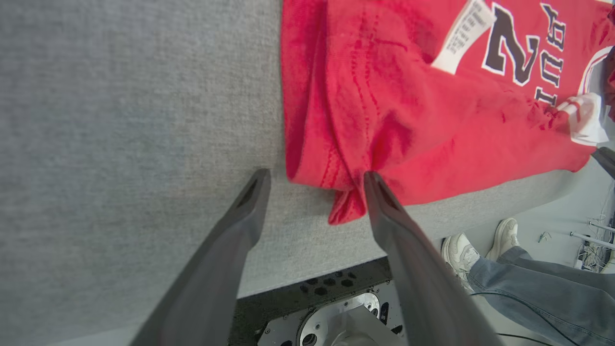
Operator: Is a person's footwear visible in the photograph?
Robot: Yes, it is.
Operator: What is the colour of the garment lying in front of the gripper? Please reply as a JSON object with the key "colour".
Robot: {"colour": "red"}
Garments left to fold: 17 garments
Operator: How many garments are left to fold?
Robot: There are 17 garments left to fold.
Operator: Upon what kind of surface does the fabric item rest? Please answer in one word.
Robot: Table
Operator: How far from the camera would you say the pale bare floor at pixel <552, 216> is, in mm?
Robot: roughly 1259 millimetres
